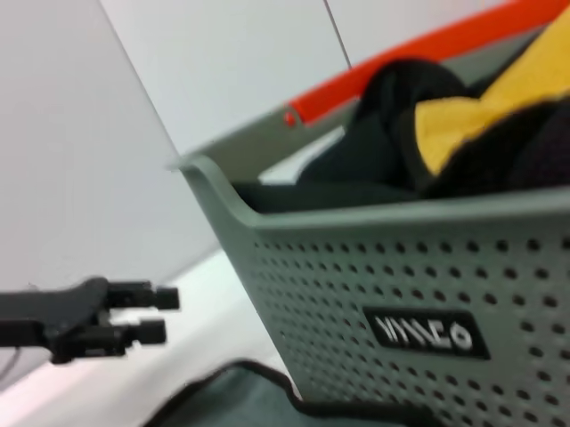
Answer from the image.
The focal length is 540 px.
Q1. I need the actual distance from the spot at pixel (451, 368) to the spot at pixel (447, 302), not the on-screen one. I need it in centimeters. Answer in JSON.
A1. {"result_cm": 3.7}

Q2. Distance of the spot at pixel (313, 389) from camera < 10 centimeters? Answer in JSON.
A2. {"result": false}

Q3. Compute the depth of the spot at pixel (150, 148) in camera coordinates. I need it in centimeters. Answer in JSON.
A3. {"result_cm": 84.1}

